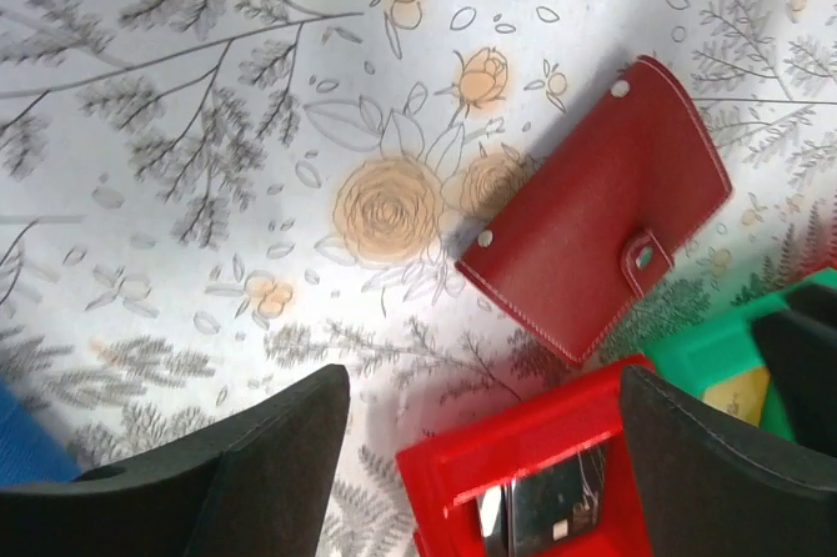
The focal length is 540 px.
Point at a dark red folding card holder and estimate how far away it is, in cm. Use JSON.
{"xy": [566, 259], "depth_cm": 20.7}
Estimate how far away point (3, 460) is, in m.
0.150
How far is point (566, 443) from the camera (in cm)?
22.7
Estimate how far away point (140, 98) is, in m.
0.147
